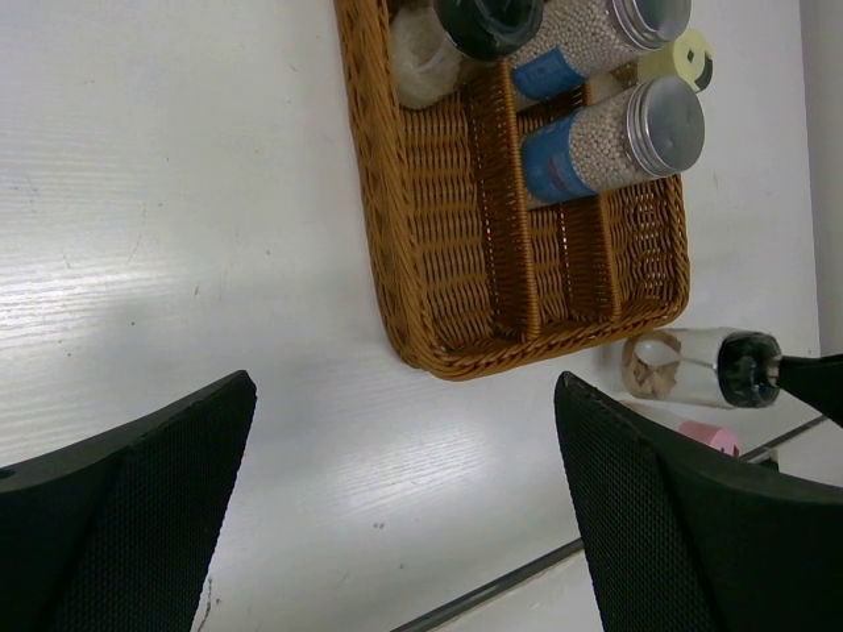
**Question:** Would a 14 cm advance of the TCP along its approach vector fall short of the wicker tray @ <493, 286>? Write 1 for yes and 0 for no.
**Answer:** 1

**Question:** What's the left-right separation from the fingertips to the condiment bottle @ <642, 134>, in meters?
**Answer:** 0.132 m right.

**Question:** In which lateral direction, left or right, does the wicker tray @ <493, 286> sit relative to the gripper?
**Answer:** Right.

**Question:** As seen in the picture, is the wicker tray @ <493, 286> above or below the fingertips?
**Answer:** Above.

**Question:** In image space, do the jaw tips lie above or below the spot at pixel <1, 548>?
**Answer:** Above.

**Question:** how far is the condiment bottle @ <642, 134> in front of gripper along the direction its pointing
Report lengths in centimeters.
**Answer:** 19.1 cm.

